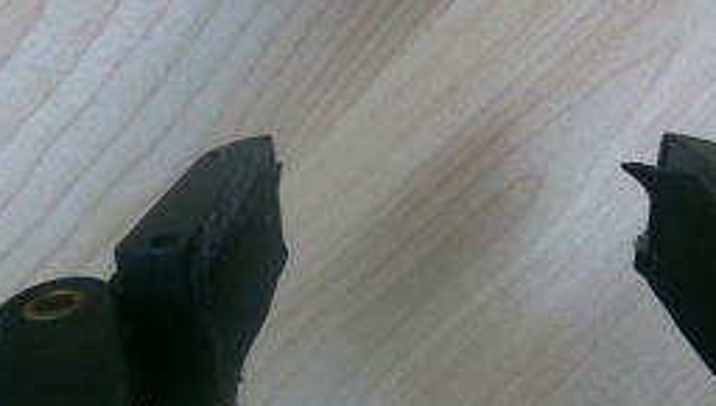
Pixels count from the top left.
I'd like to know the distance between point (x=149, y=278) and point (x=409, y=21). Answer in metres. Close to 0.10 m.
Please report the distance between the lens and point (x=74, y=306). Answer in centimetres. Its depth is about 7 cm.
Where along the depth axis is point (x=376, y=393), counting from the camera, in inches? 6 in, roughly.
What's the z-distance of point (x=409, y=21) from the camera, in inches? Looks like 6 in.
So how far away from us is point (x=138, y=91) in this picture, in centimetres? Around 16 cm.
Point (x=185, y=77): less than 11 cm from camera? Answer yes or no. No
